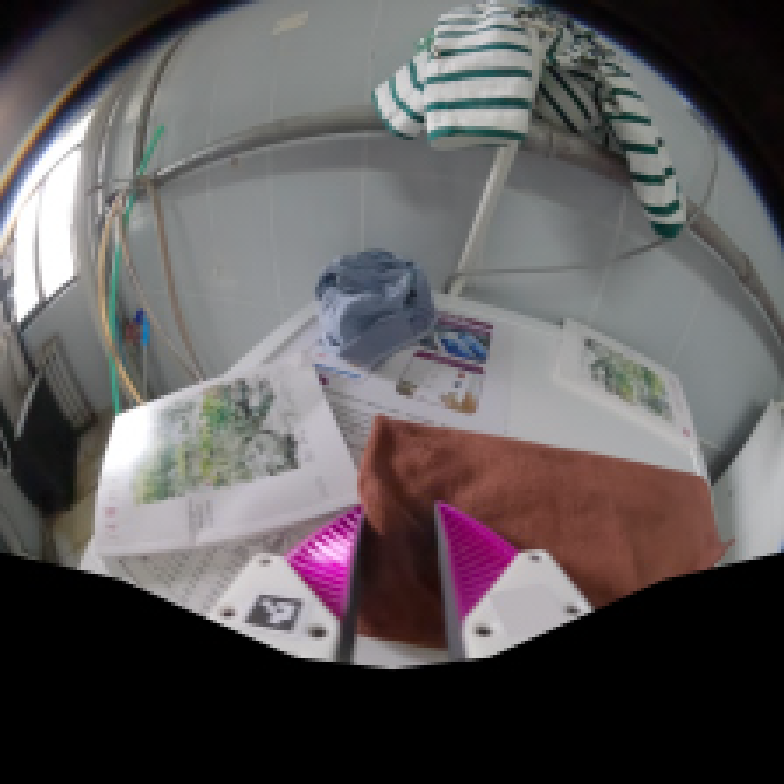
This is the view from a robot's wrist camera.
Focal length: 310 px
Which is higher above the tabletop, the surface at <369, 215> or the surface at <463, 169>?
The surface at <463, 169> is higher.
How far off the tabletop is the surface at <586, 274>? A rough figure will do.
Its height is 4 inches.
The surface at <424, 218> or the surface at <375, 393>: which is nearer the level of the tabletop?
It's the surface at <375, 393>.
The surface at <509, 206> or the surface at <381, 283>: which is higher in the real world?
It's the surface at <509, 206>.
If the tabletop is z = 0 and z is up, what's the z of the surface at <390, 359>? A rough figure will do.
Its height is 0 inches.
